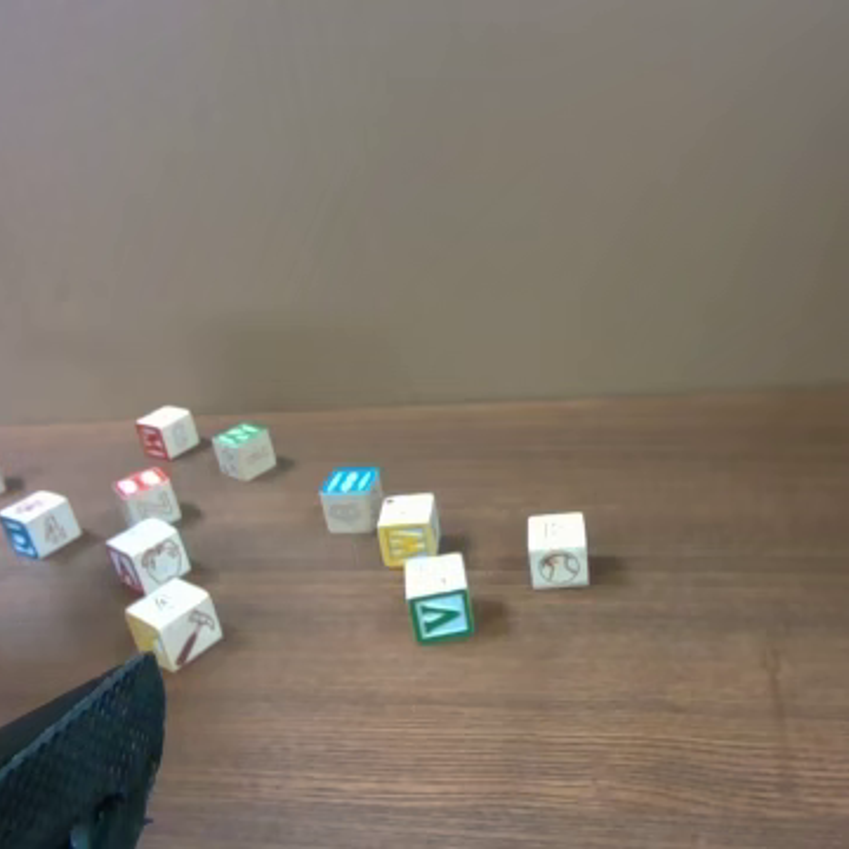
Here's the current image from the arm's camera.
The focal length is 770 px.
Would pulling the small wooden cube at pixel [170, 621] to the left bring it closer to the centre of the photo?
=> no
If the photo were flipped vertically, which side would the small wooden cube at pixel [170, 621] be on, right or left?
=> left
